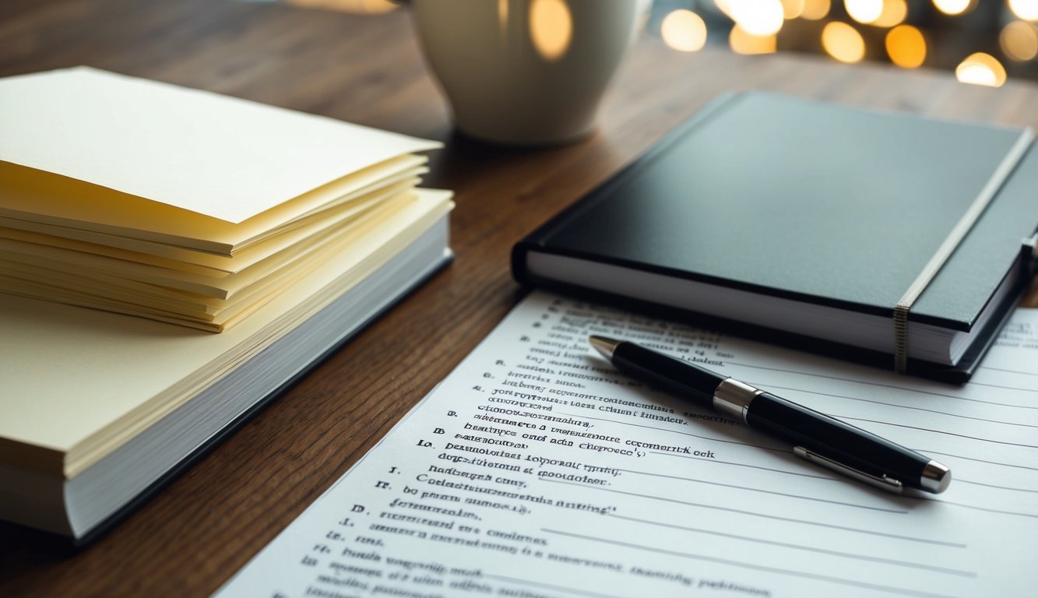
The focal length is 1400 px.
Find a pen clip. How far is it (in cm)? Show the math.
Position in the image: (850, 470)
Edge pixels: (793, 450), (903, 489)
Span in pixels = √((903 − 793)² + (489 − 450)²) = 117 px
True span ≈ 3.8 cm
Depth = focal length × true span ÷ span in pixels = 1400 × 3.8 ÷ 117 = 45.5 cm
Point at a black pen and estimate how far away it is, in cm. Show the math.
Position in the image: (782, 420)
Edge pixels: (589, 339), (944, 486)
Span in pixels = √((944 − 589)² + (486 − 339)²) = 384 px
True span ≈ 13.0 cm
Depth = focal length × true span ÷ span in pixels = 1400 × 13.0 ÷ 384 = 47.4 cm
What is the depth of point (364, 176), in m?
0.543
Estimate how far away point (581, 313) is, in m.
0.573
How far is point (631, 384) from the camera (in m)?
0.518
